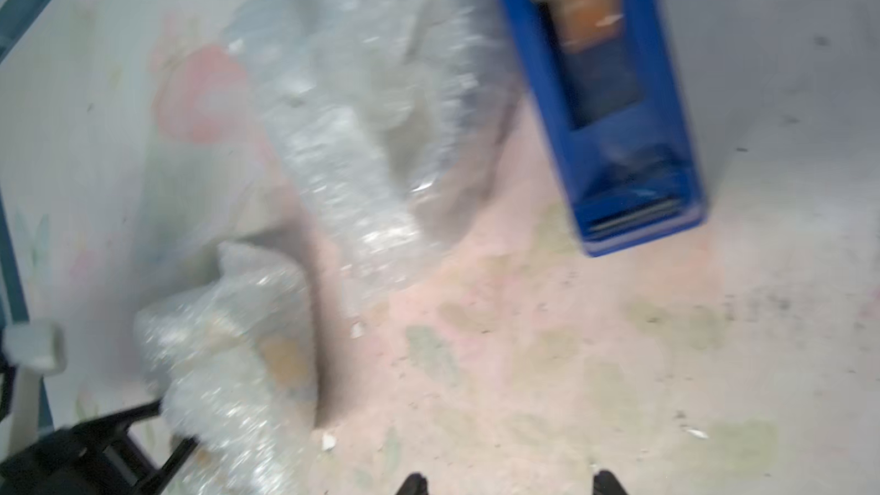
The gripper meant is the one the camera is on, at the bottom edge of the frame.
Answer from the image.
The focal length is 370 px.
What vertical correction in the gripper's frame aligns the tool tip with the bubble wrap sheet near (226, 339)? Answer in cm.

The gripper's vertical error to the bubble wrap sheet near (226, 339), expressed in its own frame, is 6.2 centimeters down.

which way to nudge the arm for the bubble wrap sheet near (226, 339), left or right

To grasp the bubble wrap sheet near (226, 339), the jaws have to slide left.

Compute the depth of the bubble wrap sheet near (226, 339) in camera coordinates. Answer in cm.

The z-distance from the camera to the bubble wrap sheet near (226, 339) is 24.8 centimeters.

